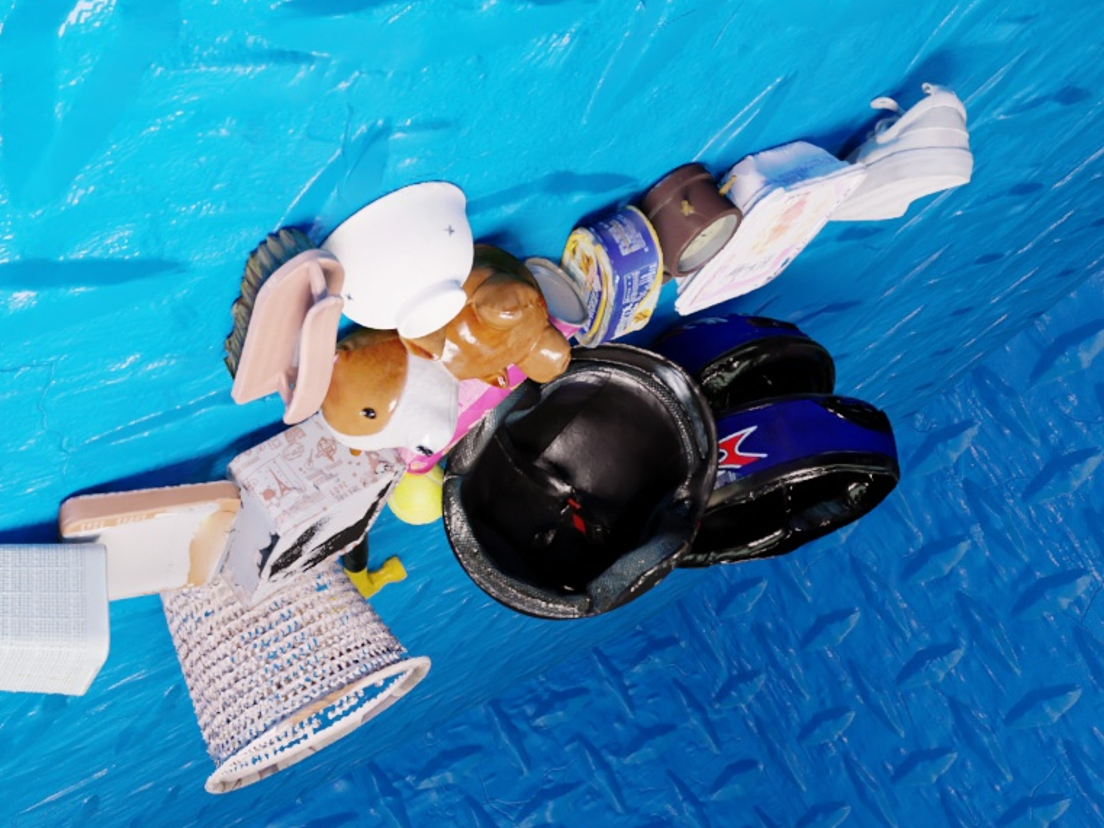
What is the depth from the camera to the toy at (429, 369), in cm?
96.9
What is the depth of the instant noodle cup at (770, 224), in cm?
116.3
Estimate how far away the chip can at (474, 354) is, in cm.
108.6
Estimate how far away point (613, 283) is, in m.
1.044
